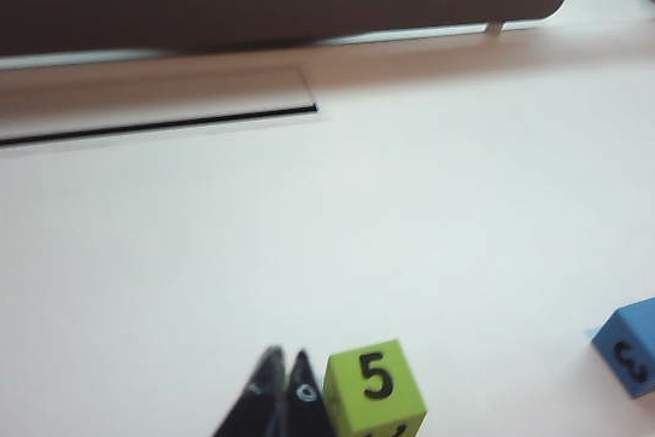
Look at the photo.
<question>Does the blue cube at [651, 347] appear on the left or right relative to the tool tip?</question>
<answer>right</answer>
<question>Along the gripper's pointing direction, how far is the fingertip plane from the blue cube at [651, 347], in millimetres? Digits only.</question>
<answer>214</answer>
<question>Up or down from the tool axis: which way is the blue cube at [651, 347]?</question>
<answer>down</answer>
